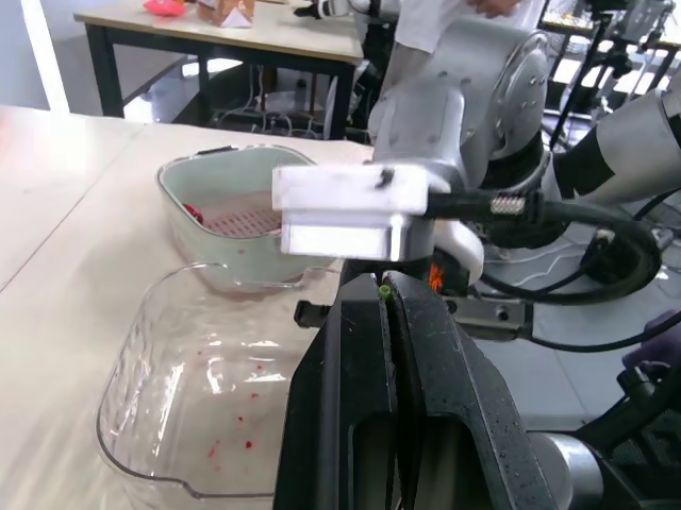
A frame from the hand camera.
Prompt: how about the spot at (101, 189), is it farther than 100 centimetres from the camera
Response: No.

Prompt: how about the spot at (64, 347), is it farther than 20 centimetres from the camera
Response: Yes.

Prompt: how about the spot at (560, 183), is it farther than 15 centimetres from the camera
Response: Yes.

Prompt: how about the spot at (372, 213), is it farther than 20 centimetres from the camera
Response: No.

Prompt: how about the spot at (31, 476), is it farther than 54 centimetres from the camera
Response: No.

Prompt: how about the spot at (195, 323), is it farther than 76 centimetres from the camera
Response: No.

